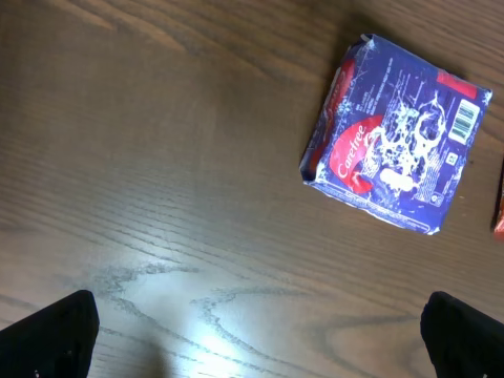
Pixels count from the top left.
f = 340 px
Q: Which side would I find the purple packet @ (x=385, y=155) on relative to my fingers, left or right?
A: Hmm, right.
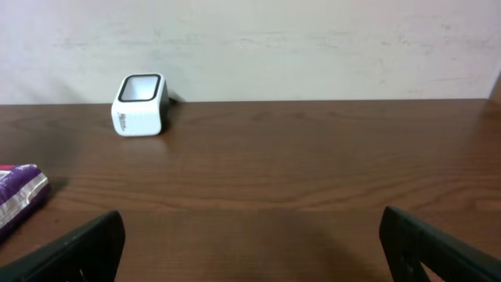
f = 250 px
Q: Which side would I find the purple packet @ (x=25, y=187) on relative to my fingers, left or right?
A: Hmm, left.
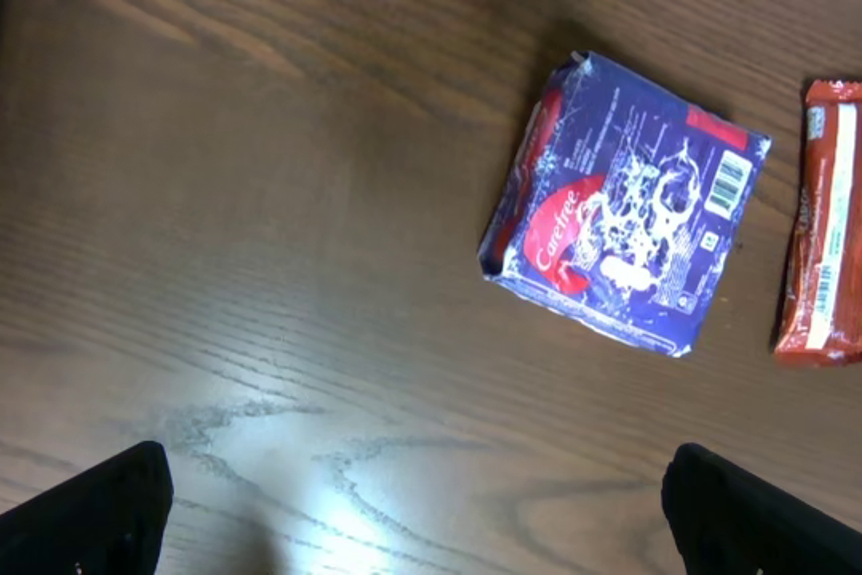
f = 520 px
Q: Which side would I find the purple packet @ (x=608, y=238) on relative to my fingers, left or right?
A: Hmm, right.
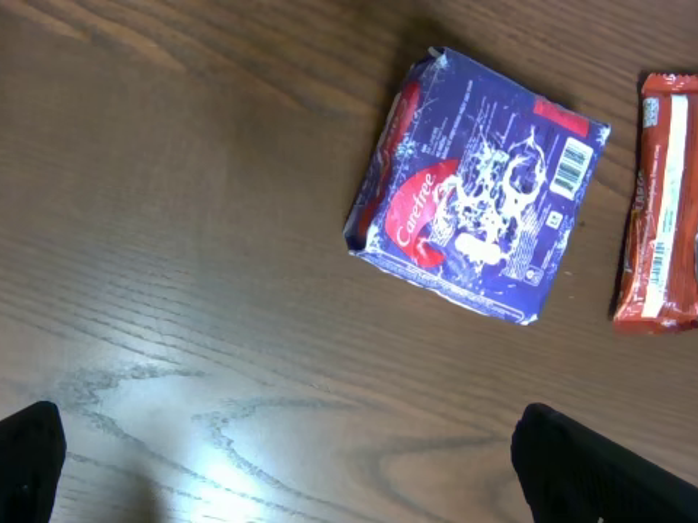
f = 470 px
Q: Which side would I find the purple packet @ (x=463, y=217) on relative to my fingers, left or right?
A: Hmm, right.
